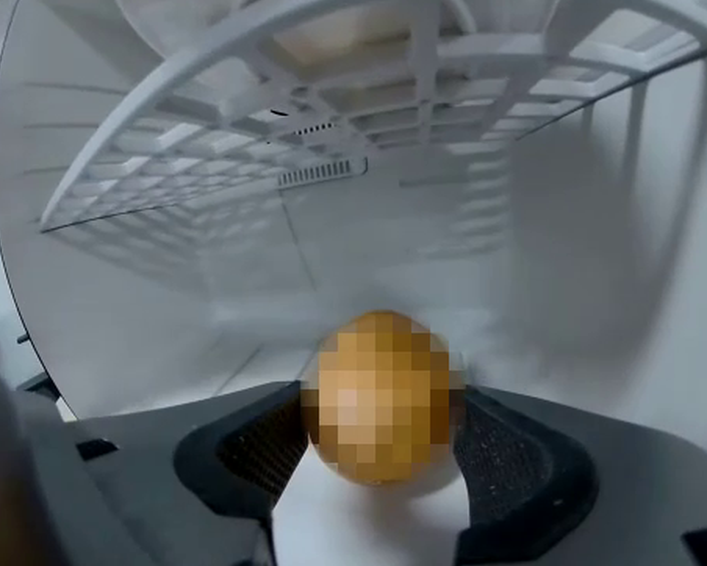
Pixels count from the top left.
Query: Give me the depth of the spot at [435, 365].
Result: It's 8.9 centimetres away.
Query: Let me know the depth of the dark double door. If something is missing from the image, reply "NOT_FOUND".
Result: NOT_FOUND
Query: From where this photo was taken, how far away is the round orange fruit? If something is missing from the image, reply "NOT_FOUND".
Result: The camera is 8.3 centimetres from the round orange fruit.
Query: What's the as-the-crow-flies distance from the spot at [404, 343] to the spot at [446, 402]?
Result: It comes to 2.8 centimetres.
